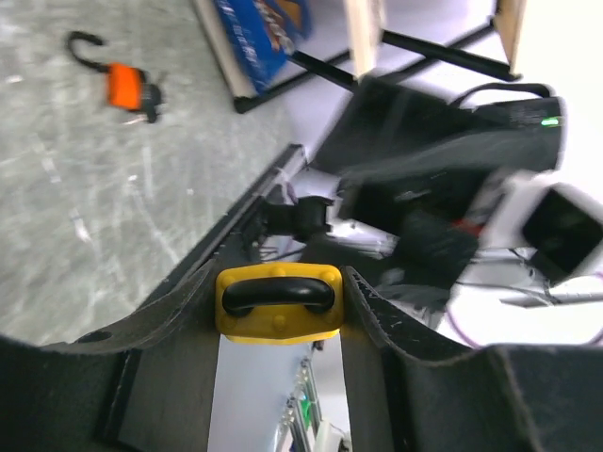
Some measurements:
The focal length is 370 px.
Query: How much more distant than the surface at (201, 341) is the surface at (194, 252) (cm)?
Result: 43.1
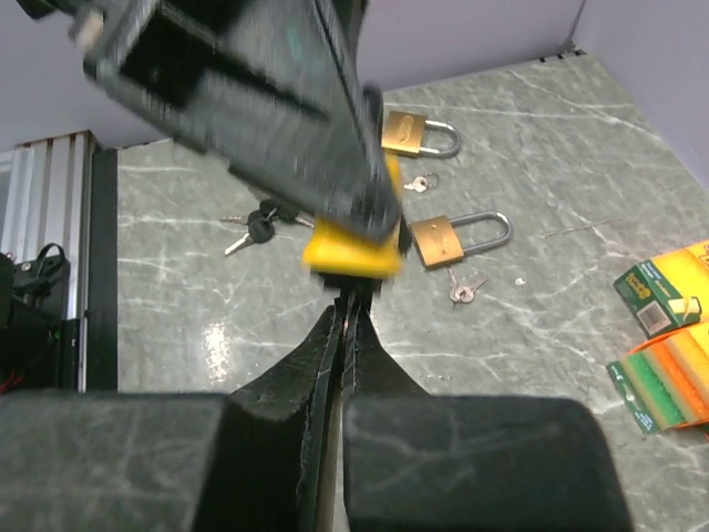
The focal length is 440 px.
Query: How much more distant than the surface at (207, 134) is the surface at (536, 141) (cm)?
Result: 45.9
